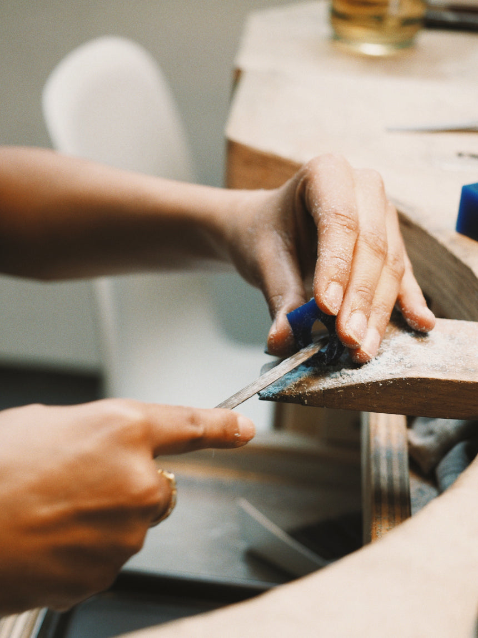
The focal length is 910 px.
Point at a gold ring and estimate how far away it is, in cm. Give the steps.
Pixel: (172, 498)
Endpoints: (157, 524), (172, 472)
Span in the image = sqrt((172 - 157)^2 + (524 - 472)^2) = 54 px
Physical span ≈ 2.1 cm
Depth = focal length * physical span / span in the image = 910 * 2.1 / 54 = 35.4 cm
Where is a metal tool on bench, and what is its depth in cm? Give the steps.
Pixel: (303, 356)
Endpoints: (230, 408), (334, 317)
Span in the image = sqrt((334 - 230)^2 + (408 - 317)^2) = 138 px
Physical span ≈ 6.3 cm
Depth = focal length * physical span / span in the image = 910 * 6.3 / 138 = 41.5 cm
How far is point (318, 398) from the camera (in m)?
0.40
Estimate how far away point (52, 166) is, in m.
0.57
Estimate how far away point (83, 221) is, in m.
0.57
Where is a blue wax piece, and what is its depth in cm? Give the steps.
Pixel: (305, 330)
Endpoints: (296, 308), (338, 359)
Span in the image = sqrt((338 - 296)^2 + (359 - 308)^2) = 66 px
Physical span ≈ 3.0 cm
Depth = focal length * physical span / span in the image = 910 * 3.0 / 66 = 41.4 cm
